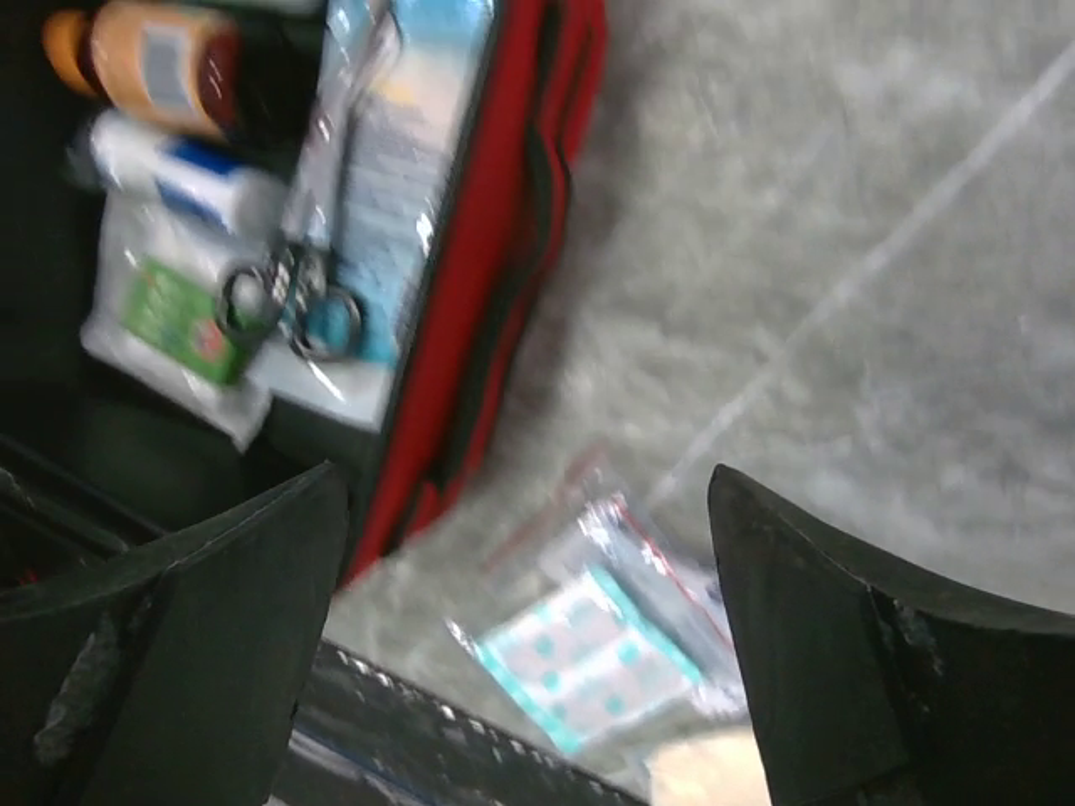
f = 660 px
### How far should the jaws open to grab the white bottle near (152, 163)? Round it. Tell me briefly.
Probably around 0.03m.

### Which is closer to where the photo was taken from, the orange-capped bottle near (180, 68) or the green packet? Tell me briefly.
The orange-capped bottle, by the look of it.

